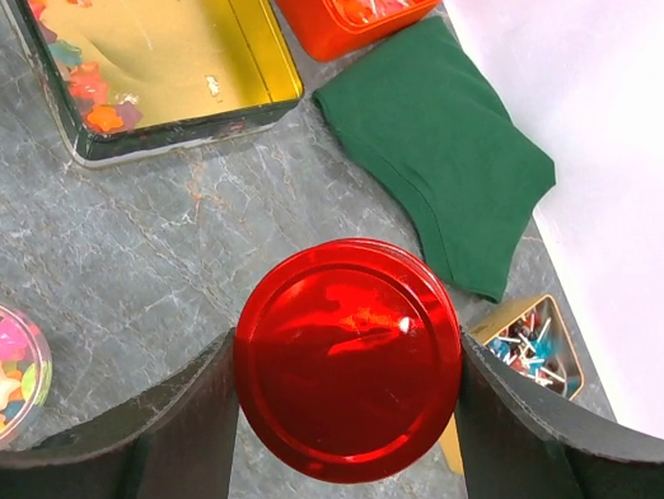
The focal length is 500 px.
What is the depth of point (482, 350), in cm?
12.6
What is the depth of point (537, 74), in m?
0.579
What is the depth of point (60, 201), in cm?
32.8
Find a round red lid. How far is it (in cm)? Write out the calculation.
Location: (347, 358)
Opposite edges: (347, 238), (347, 483)
Size in pixels = 483 - 238 = 245 px
True size ≈ 6.3 cm
Depth = focal length × true size / size in pixels = 500 × 6.3 / 245 = 12.9 cm
